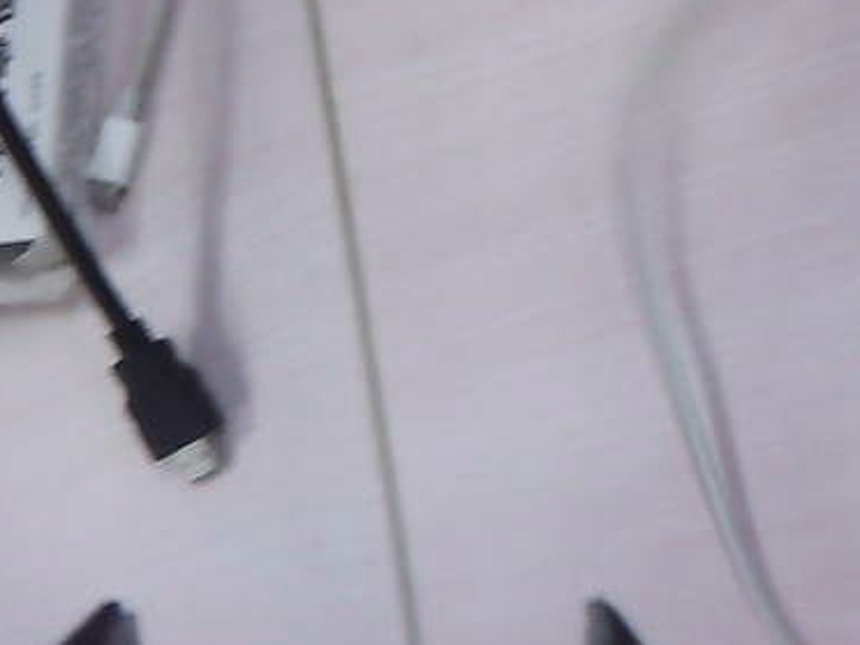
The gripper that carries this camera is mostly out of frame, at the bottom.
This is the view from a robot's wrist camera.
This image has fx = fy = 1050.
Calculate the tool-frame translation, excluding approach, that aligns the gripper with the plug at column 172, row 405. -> It's 6.8 cm left and 10.1 cm down in the gripper's frame.
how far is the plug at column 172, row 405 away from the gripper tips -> Estimated at 19.8 cm.
